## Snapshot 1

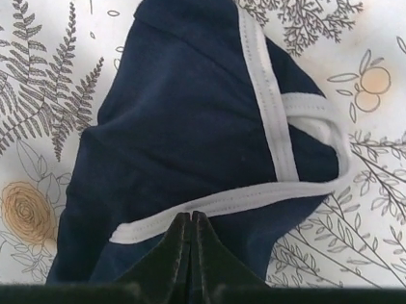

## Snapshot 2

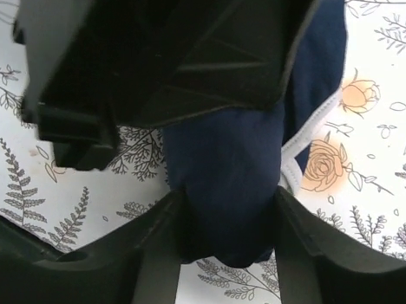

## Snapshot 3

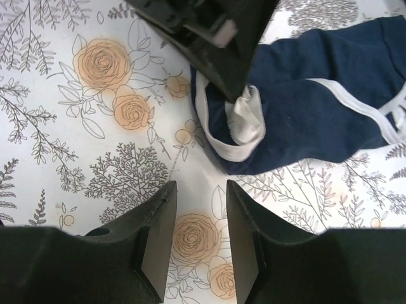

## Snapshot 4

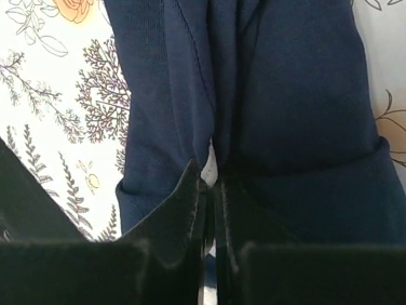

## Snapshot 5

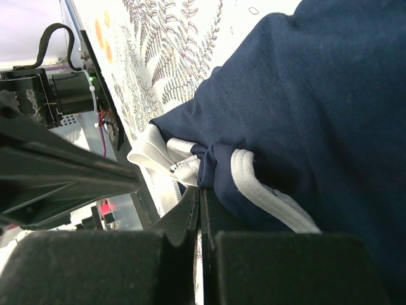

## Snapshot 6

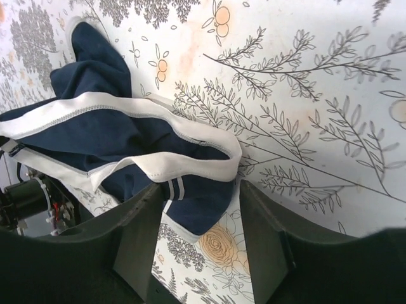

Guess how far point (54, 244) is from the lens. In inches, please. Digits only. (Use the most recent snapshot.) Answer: 1.7
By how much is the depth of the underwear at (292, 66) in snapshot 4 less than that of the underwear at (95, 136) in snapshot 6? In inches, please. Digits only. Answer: 2.0
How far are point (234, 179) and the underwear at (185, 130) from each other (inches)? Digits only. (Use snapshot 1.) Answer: 1.1
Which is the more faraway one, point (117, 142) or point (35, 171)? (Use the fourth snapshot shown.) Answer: point (35, 171)
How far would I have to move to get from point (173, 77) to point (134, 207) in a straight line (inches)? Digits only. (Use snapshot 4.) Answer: 2.1
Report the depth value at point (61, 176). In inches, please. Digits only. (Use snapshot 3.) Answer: 7.0
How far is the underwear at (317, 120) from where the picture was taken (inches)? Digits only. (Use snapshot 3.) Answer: 7.0
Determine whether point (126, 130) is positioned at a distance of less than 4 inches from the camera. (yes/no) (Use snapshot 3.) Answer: No.
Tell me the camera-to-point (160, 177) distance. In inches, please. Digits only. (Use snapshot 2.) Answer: 6.6
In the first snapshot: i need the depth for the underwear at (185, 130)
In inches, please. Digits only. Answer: 6.1
